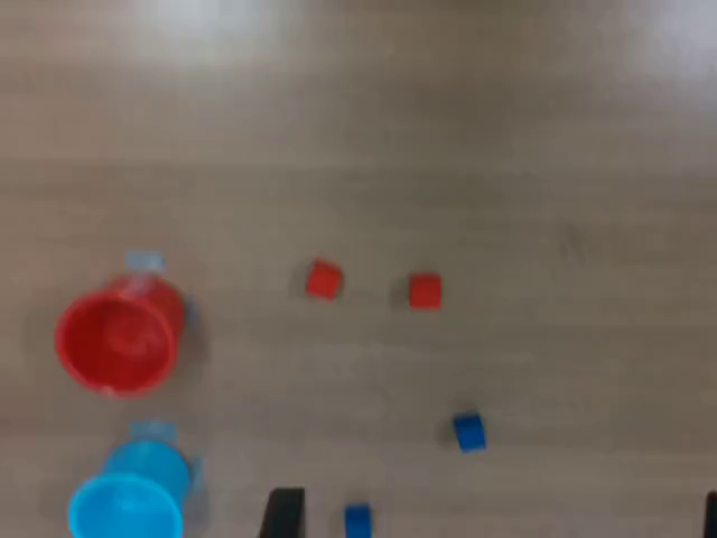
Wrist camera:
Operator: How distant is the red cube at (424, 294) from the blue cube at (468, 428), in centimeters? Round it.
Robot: Estimated: 14cm.
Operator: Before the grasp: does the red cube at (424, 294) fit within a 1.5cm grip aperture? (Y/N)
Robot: N
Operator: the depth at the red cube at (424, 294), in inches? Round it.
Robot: I'd estimate 24in.
